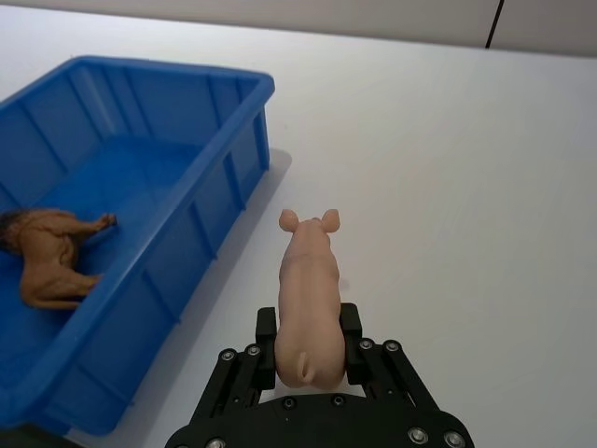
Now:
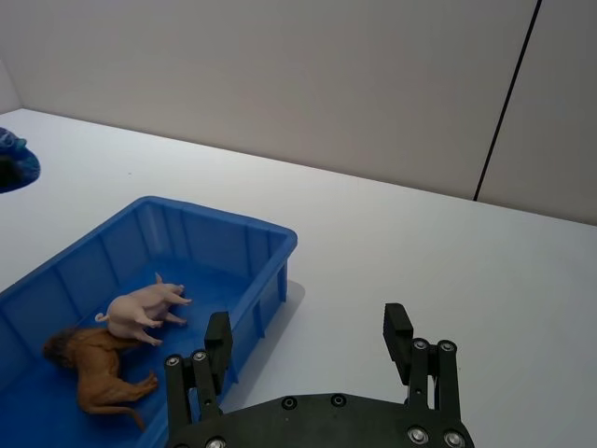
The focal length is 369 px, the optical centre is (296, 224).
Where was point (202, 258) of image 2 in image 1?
[164, 132]
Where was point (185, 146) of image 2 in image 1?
[136, 22]
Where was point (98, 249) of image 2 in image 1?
[23, 122]
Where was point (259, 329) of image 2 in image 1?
[237, 198]
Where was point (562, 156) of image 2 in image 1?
out of view
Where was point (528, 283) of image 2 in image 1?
[555, 128]
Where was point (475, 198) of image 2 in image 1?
[487, 45]
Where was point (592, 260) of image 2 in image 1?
out of view
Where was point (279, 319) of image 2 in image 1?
[262, 190]
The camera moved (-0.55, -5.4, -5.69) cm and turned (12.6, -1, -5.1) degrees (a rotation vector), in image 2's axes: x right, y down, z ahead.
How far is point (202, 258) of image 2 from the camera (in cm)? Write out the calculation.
Match in image 1: (164, 132)
Lens distortion: small
With the camera's turn undone = (164, 132) rotated by (-12.6, 1, 5.1) degrees = (180, 205)
Shift in y = 205 - 258 = -53 px
Pixels from centre = 205 - 224 = -19 px
Depth = (focal length * move down - pixels from centre * move ahead) / shift = (369 * (-5.4) - (-19) * (-5.69)) / (-53) = (-1992.6 - 108.11) / (-53) = -2100.71 / (-53) = 39.6 cm
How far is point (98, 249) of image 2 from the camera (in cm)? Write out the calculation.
Match in image 1: (23, 122)
Lens distortion: small
With the camera's turn undone = (23, 122) rotated by (-12.6, 1, 5.1) degrees = (50, 184)
Shift in y = 184 - 249 = -65 px
Pixels from centre = 184 - 224 = -40 px
Depth = (focal length * move down - pixels from centre * move ahead) / shift = (369 * (-5.4) - (-40) * (-5.69)) / (-65) = (-1992.6 - 227.6) / (-65) = -2220.2 / (-65) = 34.2 cm
